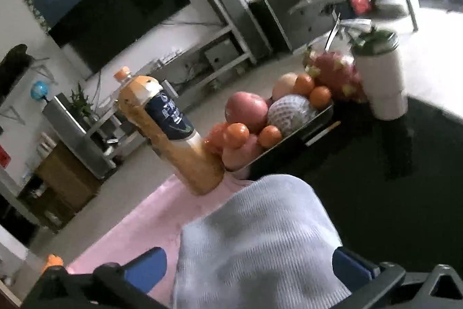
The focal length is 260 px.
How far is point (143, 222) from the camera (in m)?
0.521
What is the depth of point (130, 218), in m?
0.567
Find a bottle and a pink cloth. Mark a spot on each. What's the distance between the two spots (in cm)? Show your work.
Bottle: pixel (143, 99), depth: about 36.6 cm
Pink cloth: pixel (156, 221), depth: about 50.1 cm
Gap across the image: about 21.0 cm
Depth gap = 50.1 - 36.6 = 13.5 cm
Straight-line distance = sqrt(gap across the image^2 + depth gap^2) = sqrt(21.0^2 + 13.5^2) = 25.0 cm
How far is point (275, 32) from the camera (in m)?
1.916
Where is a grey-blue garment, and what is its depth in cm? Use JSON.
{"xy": [258, 259], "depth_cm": 24.0}
